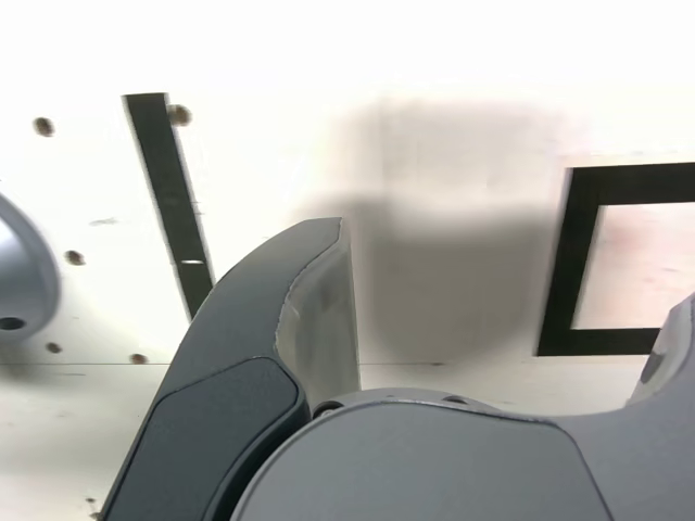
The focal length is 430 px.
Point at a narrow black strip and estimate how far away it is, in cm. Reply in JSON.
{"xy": [153, 130], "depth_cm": 18.7}
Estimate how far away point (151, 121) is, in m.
0.185
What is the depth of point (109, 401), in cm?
27.0
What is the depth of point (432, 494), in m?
0.050
